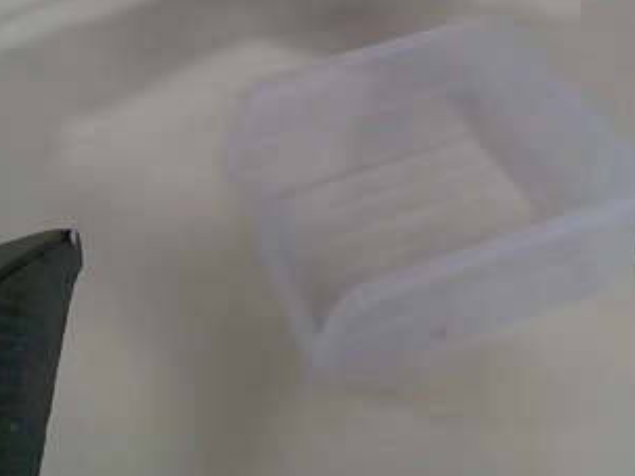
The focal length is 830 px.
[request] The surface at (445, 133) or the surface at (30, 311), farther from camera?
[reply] The surface at (445, 133)
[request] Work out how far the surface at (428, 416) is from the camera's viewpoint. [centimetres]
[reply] 23 cm
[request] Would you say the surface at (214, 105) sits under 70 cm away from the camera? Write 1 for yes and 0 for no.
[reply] 1
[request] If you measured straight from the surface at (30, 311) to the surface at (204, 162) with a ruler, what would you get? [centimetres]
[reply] 23 cm
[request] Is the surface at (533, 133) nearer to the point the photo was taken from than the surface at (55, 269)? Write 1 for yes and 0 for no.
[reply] 0
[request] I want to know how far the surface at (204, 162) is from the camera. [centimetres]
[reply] 32 cm
